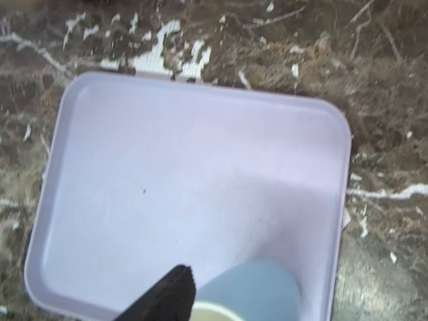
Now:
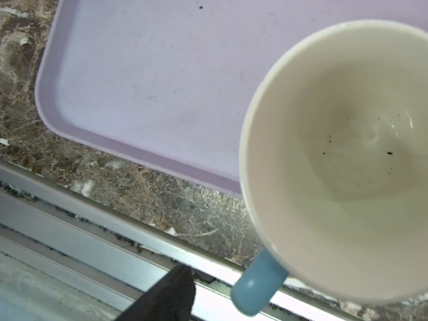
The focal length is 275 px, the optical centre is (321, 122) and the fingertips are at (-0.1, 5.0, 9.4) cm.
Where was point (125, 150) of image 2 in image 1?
[93, 312]
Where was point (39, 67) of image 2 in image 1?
[28, 247]
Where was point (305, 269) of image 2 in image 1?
out of view
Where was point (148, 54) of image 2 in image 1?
[108, 230]
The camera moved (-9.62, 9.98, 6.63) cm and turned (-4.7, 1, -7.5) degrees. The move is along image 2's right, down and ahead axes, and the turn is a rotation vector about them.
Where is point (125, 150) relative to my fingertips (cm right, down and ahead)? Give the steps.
Match in image 1: (93, 312)
Lens distortion: small, but non-square pixels can throw off triangulation
Estimated depth ≈ 20.5 cm
Right of the camera = (x - centre x) · depth / focal length = (125 - 321) · 20.5 / 275 = -14.6 cm
Down from the camera = (y - centre y) · depth / focal length = (150 - 122) · 20.5 / 275 = 2.1 cm
Offset = (right, down, depth) - fingertips = (-14.6, 2.1, 20.5) - (-0.1, 5.0, 9.4) = (-14.5, -2.9, 11.1) cm
Would the fingertips close on that exact spot? no
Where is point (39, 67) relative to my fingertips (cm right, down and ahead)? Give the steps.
Match in image 1: (28, 247)
Lens distortion: small, but non-square pixels can throw off triangulation
Estimated depth ≈ 21.0 cm
Right of the camera ≈ -21.7 cm
Down from the camera ≈ -3.9 cm
Offset = (right, down, depth) - fingertips = (-21.7, -3.9, 21.0) - (-0.1, 5.0, 9.4) = (-21.6, -8.9, 11.6) cm
Would the fingertips close on that exact spot? no
